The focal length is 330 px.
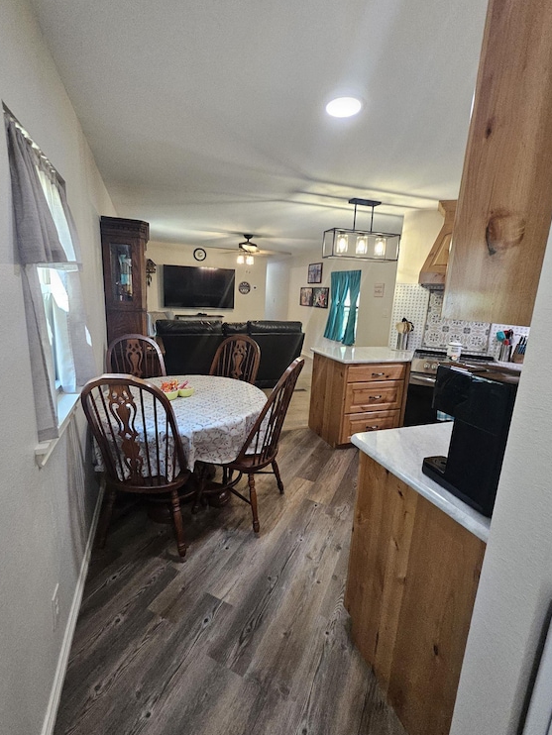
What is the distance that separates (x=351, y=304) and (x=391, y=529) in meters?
5.20

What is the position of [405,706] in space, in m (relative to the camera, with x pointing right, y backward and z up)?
(0.44, -1.13, -1.14)

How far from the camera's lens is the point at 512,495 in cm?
67

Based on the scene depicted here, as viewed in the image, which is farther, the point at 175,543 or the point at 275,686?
the point at 175,543

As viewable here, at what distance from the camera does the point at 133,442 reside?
5.30 ft

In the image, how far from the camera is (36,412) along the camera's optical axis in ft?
3.39

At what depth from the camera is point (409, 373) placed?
3225 millimetres

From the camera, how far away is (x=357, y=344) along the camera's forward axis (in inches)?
239

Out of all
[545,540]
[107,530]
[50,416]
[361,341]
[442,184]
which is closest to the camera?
[545,540]

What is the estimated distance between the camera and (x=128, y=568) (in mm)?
1715

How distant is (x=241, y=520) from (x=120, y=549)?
0.72 meters

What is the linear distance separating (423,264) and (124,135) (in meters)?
2.74

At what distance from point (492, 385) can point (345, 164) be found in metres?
2.07

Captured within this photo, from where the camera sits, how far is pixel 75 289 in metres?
1.51

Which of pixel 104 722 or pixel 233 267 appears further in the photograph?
pixel 233 267

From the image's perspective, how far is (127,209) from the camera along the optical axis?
163 inches

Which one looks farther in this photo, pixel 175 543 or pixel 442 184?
pixel 442 184

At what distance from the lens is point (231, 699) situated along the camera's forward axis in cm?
120

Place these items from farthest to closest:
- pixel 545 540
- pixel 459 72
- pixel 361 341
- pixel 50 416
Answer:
pixel 361 341 → pixel 459 72 → pixel 50 416 → pixel 545 540

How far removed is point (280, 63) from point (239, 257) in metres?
5.12

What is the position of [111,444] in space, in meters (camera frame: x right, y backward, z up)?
(-0.85, -1.69, -0.39)

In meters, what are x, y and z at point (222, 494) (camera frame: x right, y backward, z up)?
(-0.38, -2.31, -0.89)

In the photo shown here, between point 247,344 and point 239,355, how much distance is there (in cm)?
13
